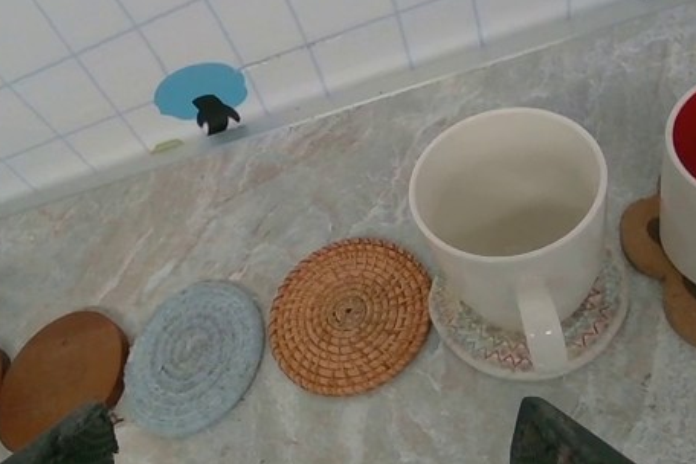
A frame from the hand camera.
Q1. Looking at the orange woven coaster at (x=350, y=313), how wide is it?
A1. approximately 103 millimeters

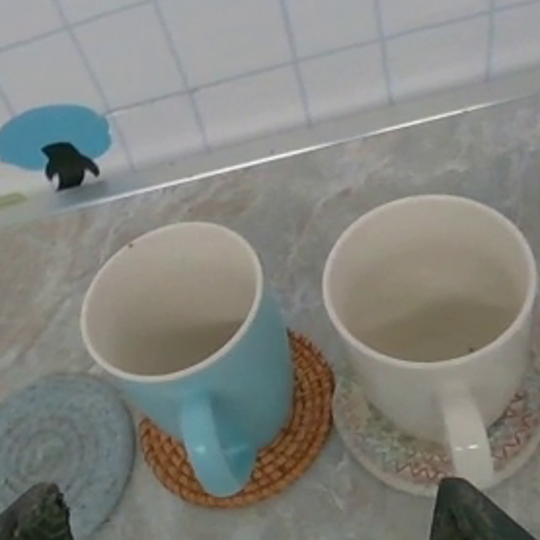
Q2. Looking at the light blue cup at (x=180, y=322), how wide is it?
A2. approximately 73 millimeters

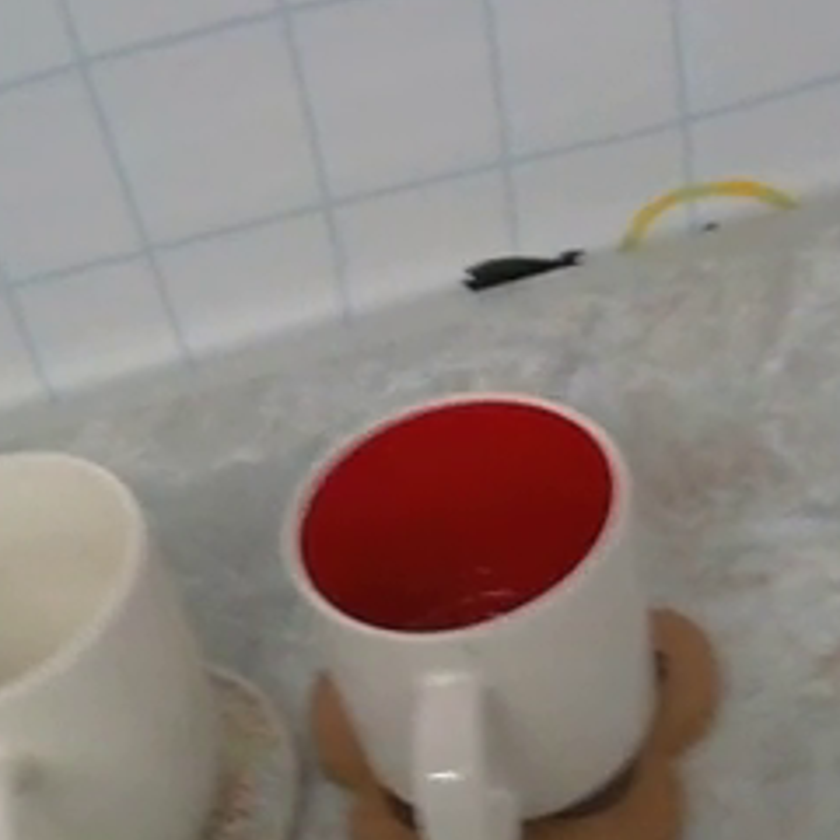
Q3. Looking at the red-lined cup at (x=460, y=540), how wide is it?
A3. approximately 77 millimeters

